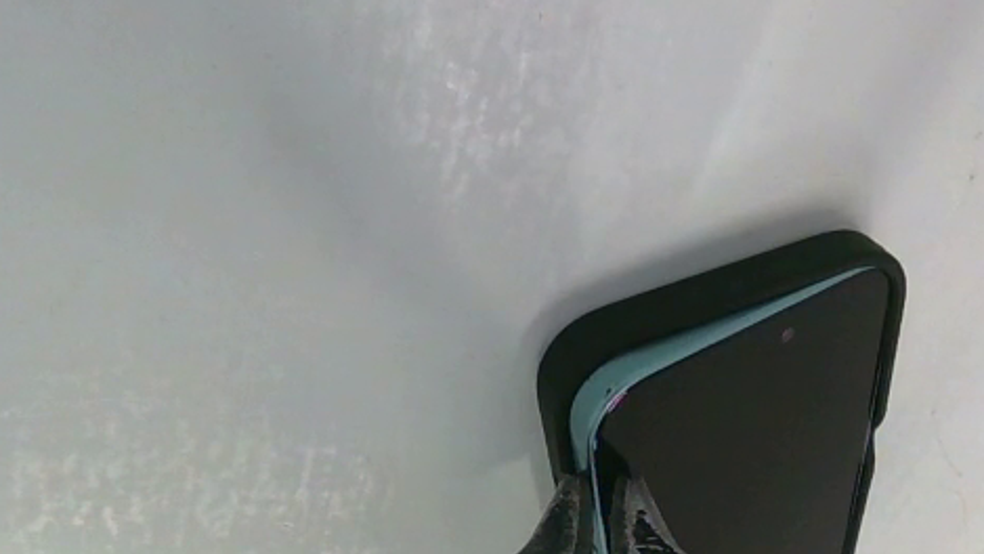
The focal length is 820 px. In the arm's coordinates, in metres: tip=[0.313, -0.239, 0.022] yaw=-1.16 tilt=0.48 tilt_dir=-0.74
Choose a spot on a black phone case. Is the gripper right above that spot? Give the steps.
Black phone case: at (682, 305)
Spot straight below the gripper: (566, 442)
Offset right in the picture ≈ 0.020 m
Offset up in the picture ≈ 0.031 m
Picture right, in the arm's axes = (cos(yaw), sin(yaw)) = (cos(-1.16), sin(-1.16)) = (0.399, -0.917)
Picture up, in the arm's axes = (-sin(yaw), cos(yaw)) = (0.917, 0.399)
Move = offset right × picture right + offset up × picture up = 0.020 × (0.399, -0.917) + 0.031 × (0.917, 0.399) = (0.036, -0.006) m
Goal = tip + move = (0.313, -0.239) + (0.036, -0.006) = (0.349, -0.245) m
Length of the move = √(0.036² + (-0.006)²) = 0.036 m
Lined up (within 0.02 m)? 0.036 ≥ 0.02, so no
